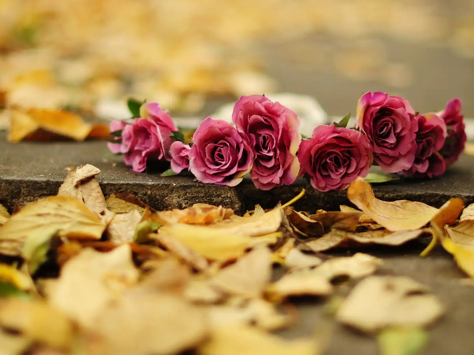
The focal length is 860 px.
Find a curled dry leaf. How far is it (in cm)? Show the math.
Pixel: (362, 238)
Opposite edges: (304, 245), (422, 232)
Span in pixels = sqrt((422 - 304)**2 + (245 - 232)**2) = 119 px
Actual span ~ 6.5 cm
Depth = focal length * actual span / span in pixels = 860 * 6.5 / 119 = 47.0 cm
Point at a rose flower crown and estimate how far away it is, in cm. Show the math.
Pixel: (285, 146)
Opposite edges: (108, 144), (465, 139)
Span in pixels = sqrt((465 - 108)**2 + (144 - 139)**2) = 357 px
Actual span ~ 20.3 cm
Depth = focal length * actual span / span in pixels = 860 * 20.3 / 357 = 48.9 cm
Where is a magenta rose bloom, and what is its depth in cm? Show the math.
Pixel: (270, 139)
Opposite edges: (255, 95), (283, 184)
Span in pixels = sqrt((283 - 255)**2 + (184 - 95)**2) = 93 px
Actual span ~ 5.2 cm
Depth = focal length * actual span / span in pixels = 860 * 5.2 / 93 = 48.1 cm
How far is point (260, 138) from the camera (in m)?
0.474
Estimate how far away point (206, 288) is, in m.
0.406
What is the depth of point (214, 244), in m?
0.434
